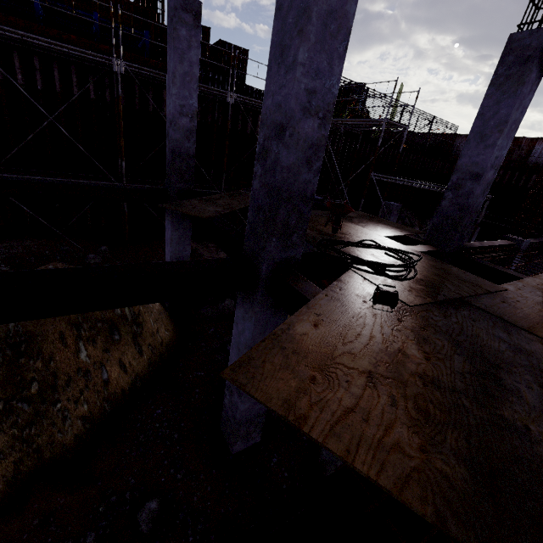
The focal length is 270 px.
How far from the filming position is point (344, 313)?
112 inches

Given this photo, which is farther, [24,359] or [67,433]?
[67,433]

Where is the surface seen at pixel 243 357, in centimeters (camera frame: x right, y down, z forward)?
(-21, 64, 201)

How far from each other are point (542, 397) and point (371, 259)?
270 centimetres

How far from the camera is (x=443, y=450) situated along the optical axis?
1586mm

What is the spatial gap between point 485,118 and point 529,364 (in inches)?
208

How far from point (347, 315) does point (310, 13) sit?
2929 mm

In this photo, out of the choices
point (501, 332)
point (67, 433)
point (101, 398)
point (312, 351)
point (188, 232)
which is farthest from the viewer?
point (188, 232)

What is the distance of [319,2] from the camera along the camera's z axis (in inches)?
101

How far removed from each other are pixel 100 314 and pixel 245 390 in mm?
5133

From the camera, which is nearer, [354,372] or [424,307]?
[354,372]

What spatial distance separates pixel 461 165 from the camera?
5.92 m

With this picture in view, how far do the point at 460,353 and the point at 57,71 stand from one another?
13674 millimetres

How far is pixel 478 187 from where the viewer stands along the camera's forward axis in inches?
225

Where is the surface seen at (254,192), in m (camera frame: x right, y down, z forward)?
(-0.22, -1.05, 3.60)

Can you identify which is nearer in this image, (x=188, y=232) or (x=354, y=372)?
(x=354, y=372)

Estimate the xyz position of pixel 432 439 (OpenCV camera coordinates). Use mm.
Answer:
(975, 1016, 1646)

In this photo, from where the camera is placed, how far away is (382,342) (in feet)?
8.17

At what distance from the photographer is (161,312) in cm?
775

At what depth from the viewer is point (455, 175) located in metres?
6.03

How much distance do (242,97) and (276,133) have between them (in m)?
9.98

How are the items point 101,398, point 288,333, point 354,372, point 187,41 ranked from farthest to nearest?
point 187,41 > point 101,398 > point 288,333 > point 354,372

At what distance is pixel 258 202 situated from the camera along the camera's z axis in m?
3.55
